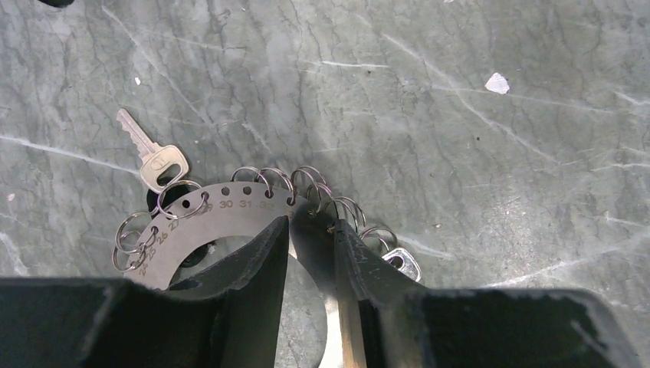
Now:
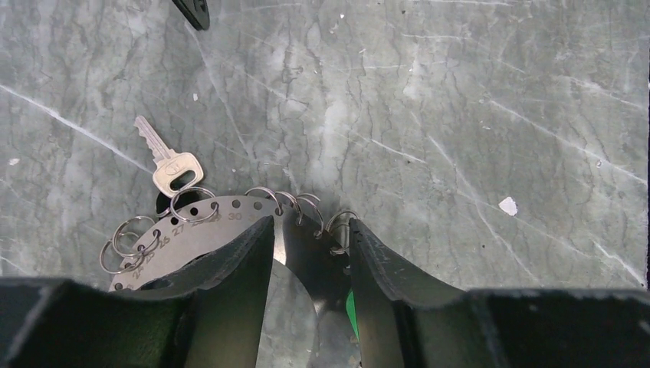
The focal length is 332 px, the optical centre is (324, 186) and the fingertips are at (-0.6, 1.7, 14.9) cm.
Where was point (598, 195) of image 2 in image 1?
[610, 34]
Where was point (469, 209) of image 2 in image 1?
[451, 102]
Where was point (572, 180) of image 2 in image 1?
[571, 27]
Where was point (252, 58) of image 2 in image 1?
[177, 19]
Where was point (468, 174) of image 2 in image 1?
[440, 62]
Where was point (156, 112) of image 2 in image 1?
[109, 109]
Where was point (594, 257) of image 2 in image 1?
[619, 111]
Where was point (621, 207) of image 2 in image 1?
[644, 38]
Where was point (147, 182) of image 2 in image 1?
[124, 179]
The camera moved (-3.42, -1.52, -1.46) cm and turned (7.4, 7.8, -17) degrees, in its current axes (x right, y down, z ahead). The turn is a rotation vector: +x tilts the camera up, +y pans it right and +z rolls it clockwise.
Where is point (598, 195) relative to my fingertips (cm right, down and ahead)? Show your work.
Same point in image 1: (610, 34)
Lens distortion: small
With the camera's turn undone = (610, 34) rotated by (-7.4, -7.8, 17) degrees = (553, 166)
Shift in x = 553 − 598 = -45 px
Pixels from centre = 553 − 324 = 229 px
Depth = (focal length × move right − pixels from centre × move ahead) ÷ shift = (332 × (-3.42) − 229 × (-1.46)) ÷ (-45) = (-1135.44 − (-334.34)) ÷ (-45) = -801.1 ÷ (-45) = 17.8 cm
Right of the camera ≈ 14.9 cm
Down from the camera ≈ 0.5 cm
From the fingertips = (right, down, depth) − fingertips = (14.9, 0.5, 17.8) − (-0.6, 1.7, 14.9) = (15.5, -1.2, 2.9) cm
Between the fingers? no
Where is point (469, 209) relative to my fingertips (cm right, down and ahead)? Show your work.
Same point in image 1: (451, 102)
Lens distortion: small
With the camera's turn undone = (451, 102) rotated by (-7.4, -7.8, 17) degrees = (412, 180)
Shift in x = 412 − 469 = -57 px
Pixels from centre = 412 − 324 = 88 px
Depth = (focal length × move right − pixels from centre × move ahead) ÷ shift = (332 × (-3.42) − 88 × (-1.46)) ÷ (-57) = (-1135.44 − (-128.48)) ÷ (-57) = -1006.96 ÷ (-57) = 17.7 cm
Right of the camera = (x − centre x) × depth ÷ focal length = (469 − 324) × 17.7 ÷ 332 = 7.7 cm
Down from the camera = (y − centre y) × depth ÷ focal length = (209 − 186) × 17.7 ÷ 332 = 1.2 cm
From the fingertips = (right, down, depth) − fingertips = (7.7, 1.2, 17.7) − (-0.6, 1.7, 14.9) = (8.3, -0.5, 2.8) cm
Between the fingers? no
